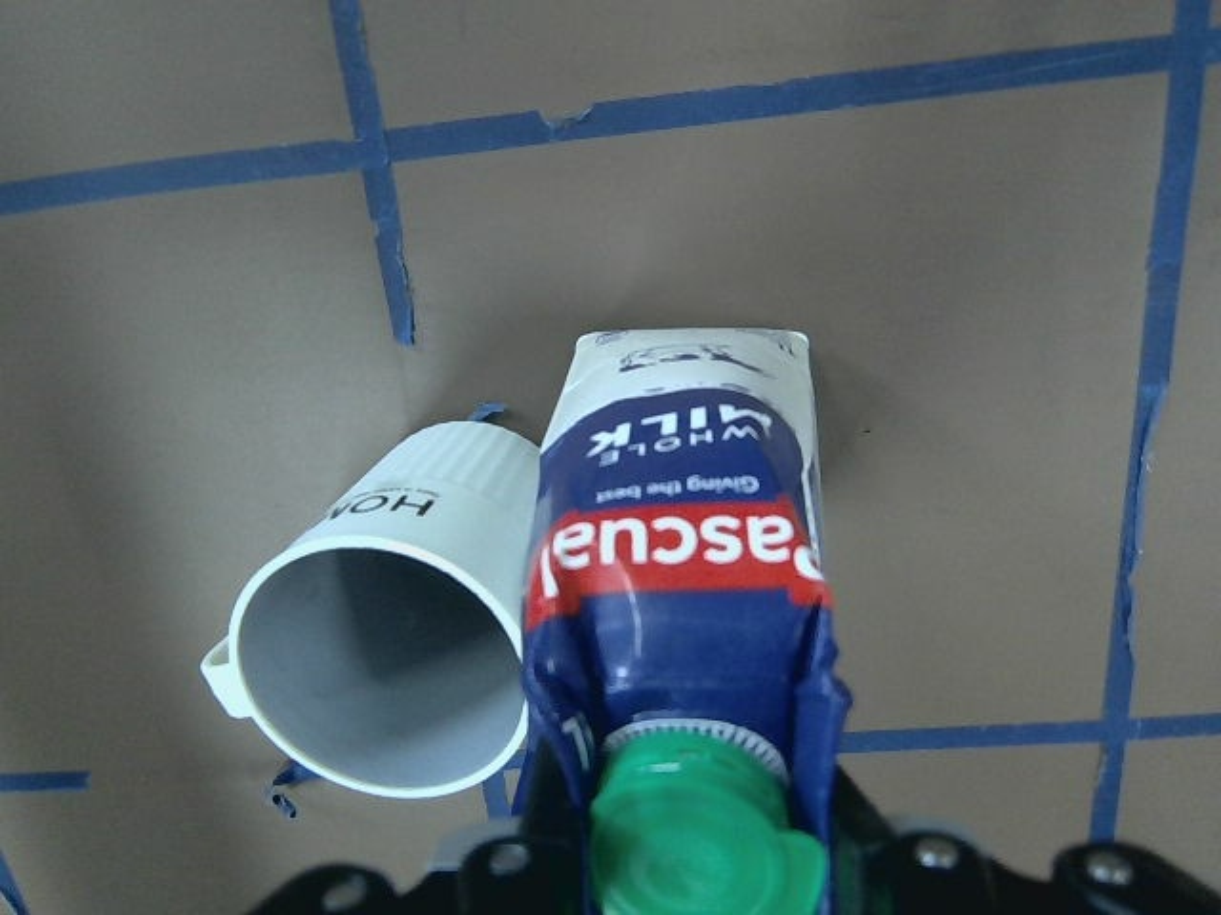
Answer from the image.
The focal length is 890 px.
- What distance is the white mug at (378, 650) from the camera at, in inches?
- 11.3 in
